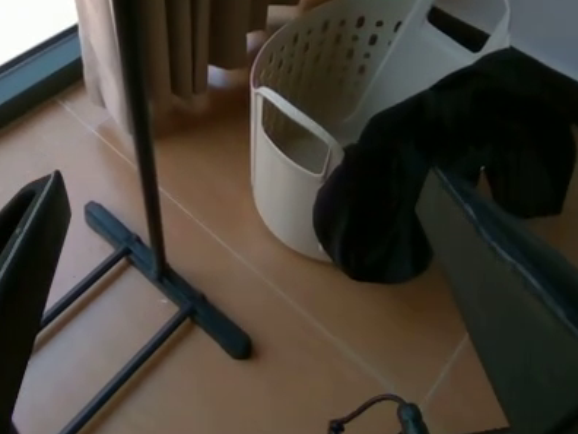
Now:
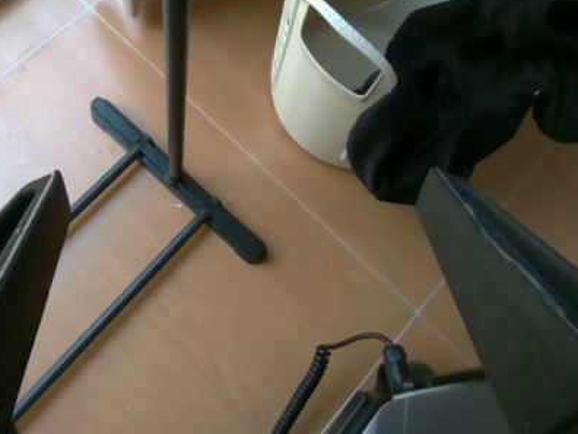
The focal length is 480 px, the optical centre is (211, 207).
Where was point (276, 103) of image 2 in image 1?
[257, 203]
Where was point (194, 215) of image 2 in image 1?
[178, 309]
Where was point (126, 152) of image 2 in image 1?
[114, 250]
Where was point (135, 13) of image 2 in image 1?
[130, 131]
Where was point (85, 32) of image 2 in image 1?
[84, 149]
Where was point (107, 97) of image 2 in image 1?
[100, 201]
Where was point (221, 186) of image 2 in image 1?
[206, 281]
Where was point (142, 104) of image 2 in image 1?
[133, 208]
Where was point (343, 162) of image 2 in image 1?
[323, 254]
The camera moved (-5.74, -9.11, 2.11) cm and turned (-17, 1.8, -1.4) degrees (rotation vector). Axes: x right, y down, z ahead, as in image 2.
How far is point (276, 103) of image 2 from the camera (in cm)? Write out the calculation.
In image 1: (257, 203)
Lens distortion: small
Corrected for the turn = (257, 203) rotated by (17, -1.8, 1.4) degrees = (245, 57)
Shift in y = 57 - 103 = -46 px
Pixels from centre = 57 - 207 = -150 px
Depth = (focal length * move down - pixels from centre * move ahead) / shift = (480 * (-9.11) - (-150) * 2.11) / (-46) = (-4372.8 - (-316.5)) / (-46) = -4056.3 / (-46) = 88.2 cm
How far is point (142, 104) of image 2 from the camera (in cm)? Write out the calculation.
In image 1: (133, 208)
Lens distortion: small
Corrected for the turn = (133, 208) rotated by (17, -1.8, 1.4) degrees = (115, 59)
Shift in y = 59 - 104 = -45 px
Pixels from centre = 59 - 207 = -148 px
Depth = (focal length * move down - pixels from centre * move ahead) / shift = (480 * (-9.11) - (-148) * 2.11) / (-45) = (-4372.8 - (-312.28)) / (-45) = -4060.52 / (-45) = 90.2 cm
